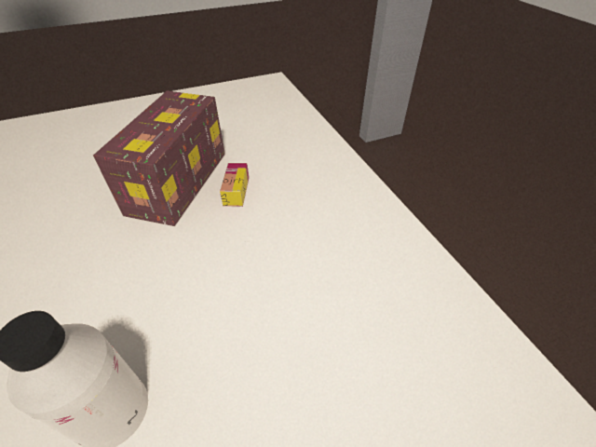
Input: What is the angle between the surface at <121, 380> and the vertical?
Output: approx. 0 degrees
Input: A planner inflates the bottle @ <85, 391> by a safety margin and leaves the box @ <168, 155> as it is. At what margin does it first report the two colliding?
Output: approx. 176 mm
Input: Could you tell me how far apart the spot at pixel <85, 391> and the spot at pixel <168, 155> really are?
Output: approx. 247 mm
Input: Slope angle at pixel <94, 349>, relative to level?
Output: approx. 59 degrees
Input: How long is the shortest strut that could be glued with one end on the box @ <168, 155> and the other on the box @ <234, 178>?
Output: approx. 29 mm
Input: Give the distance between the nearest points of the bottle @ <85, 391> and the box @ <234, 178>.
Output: approx. 218 mm
